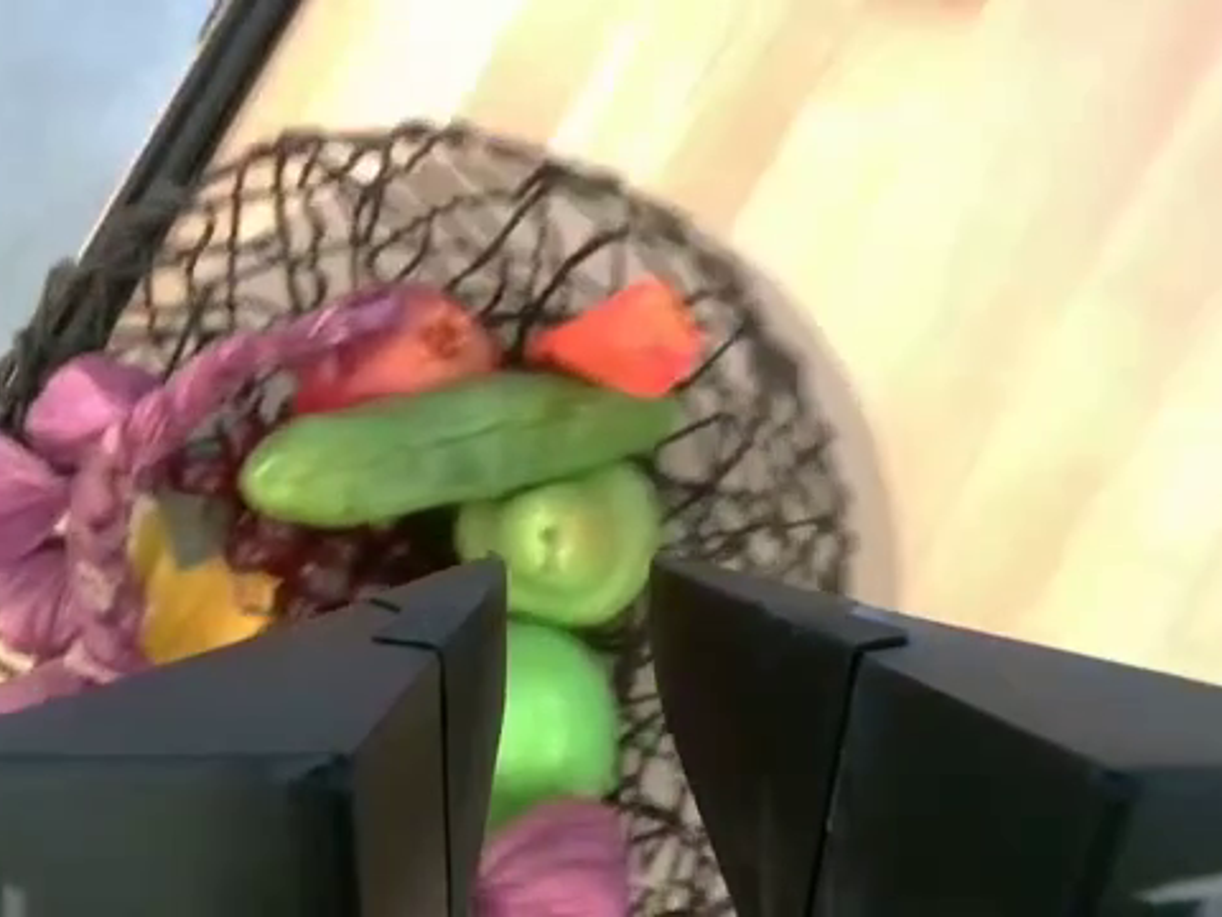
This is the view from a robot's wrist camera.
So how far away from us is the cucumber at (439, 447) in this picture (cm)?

Somewhere near 26.1 centimeters.

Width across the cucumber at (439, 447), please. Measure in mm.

My estimate is 40 millimeters.

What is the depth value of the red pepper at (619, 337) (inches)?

Approximately 10.2 inches.

